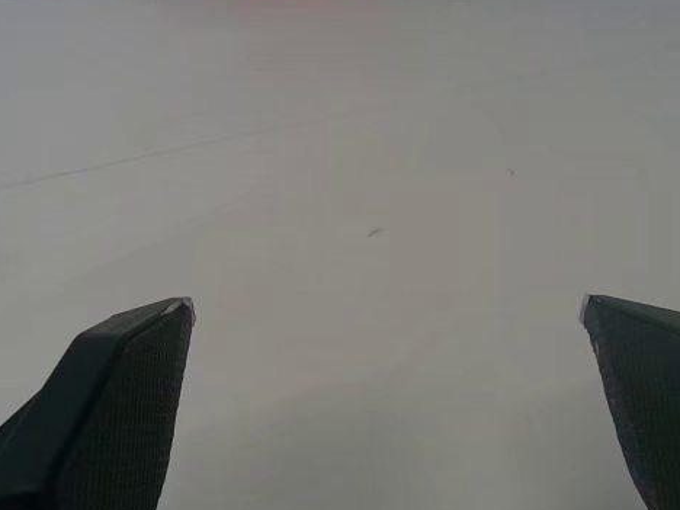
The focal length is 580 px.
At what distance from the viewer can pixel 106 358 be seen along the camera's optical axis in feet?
0.23

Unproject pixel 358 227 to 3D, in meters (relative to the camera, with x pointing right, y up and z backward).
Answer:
(0.006, 0.010, -0.208)

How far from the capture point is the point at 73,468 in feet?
0.20

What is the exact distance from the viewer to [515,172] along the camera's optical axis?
22.4 centimetres

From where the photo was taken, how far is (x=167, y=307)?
0.09m

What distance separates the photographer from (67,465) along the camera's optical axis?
6.0 cm

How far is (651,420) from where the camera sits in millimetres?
82

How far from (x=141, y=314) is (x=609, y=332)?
74 millimetres

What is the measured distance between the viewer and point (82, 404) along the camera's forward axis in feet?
0.21

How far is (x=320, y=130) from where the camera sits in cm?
27.2

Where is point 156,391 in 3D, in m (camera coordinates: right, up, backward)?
(-0.027, -0.020, -0.084)

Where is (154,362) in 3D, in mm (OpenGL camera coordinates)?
(-27, -16, -83)

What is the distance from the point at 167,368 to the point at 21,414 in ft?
0.09

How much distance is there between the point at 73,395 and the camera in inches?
2.61
